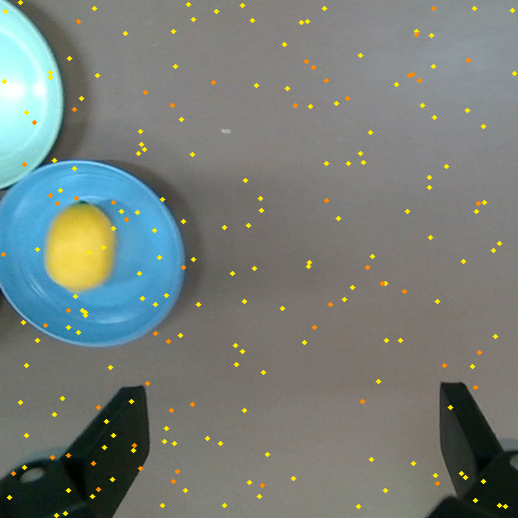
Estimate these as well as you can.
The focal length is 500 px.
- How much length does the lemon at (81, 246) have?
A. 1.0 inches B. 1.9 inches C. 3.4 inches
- C. 3.4 inches
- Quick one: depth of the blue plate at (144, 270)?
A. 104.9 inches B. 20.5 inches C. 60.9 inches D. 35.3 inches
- B. 20.5 inches
